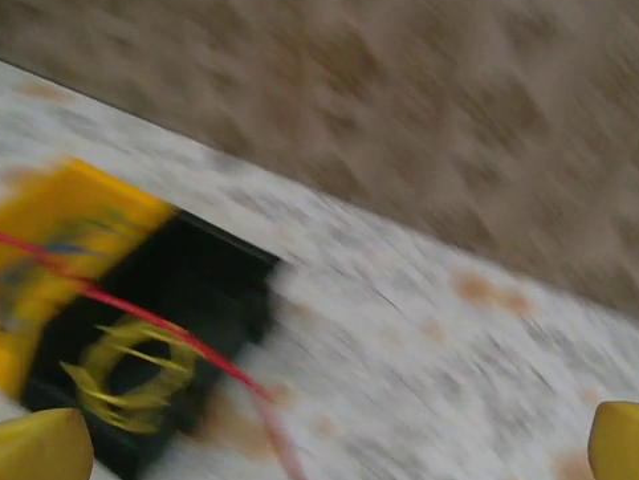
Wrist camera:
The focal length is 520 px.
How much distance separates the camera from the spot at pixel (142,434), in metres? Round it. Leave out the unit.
0.33
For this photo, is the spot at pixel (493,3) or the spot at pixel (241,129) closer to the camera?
spot at pixel (493,3)
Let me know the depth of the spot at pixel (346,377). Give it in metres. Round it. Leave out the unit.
0.42
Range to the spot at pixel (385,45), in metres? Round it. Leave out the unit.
0.43
